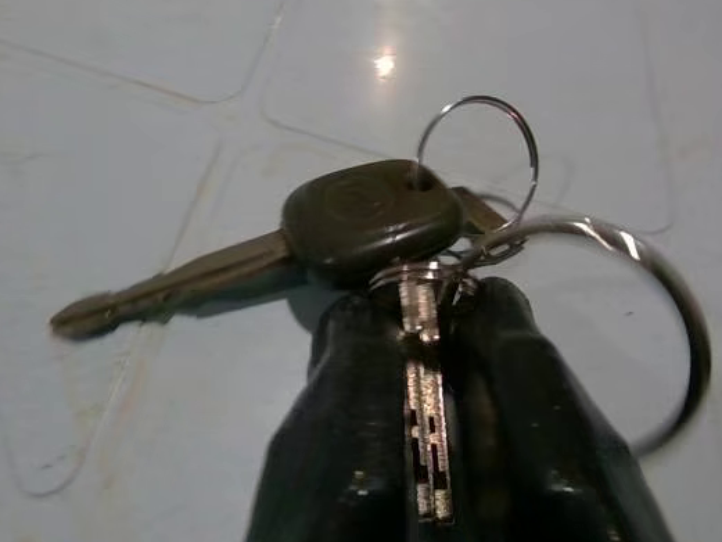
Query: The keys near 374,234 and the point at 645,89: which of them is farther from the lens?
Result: The point at 645,89.
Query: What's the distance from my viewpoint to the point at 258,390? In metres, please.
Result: 0.102 metres.
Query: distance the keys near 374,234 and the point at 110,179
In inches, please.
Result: 2.3 inches.
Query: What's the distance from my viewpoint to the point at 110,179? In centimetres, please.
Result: 12.0 centimetres.
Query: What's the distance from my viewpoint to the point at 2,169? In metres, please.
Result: 0.119 metres.
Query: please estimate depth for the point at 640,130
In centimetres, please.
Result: 14.9 centimetres.
